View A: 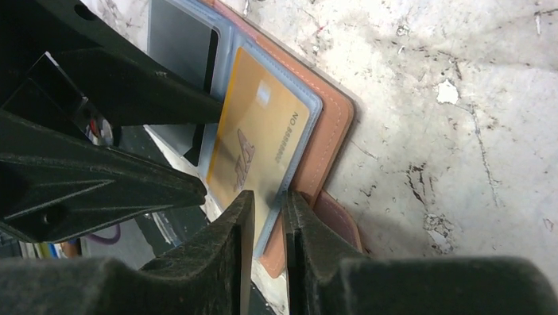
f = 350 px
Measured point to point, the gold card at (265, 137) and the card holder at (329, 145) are 33 mm apart.
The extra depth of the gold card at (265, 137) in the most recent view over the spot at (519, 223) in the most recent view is 63 mm.
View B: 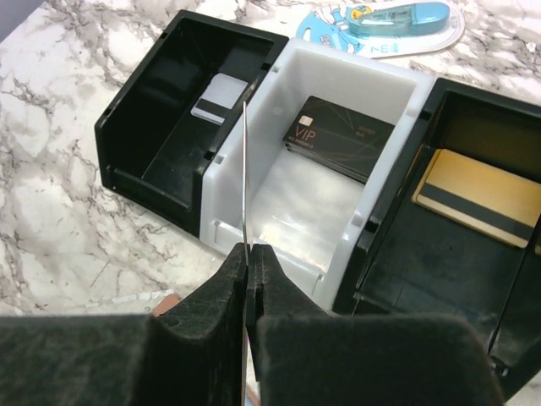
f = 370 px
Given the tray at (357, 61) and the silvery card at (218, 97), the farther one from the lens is the silvery card.
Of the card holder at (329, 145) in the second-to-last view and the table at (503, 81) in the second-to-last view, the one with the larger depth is the card holder.
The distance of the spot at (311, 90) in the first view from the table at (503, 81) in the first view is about 63 mm.
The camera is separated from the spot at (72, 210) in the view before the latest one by 159 mm.
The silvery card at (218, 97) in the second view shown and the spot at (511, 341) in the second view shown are 329 mm apart.
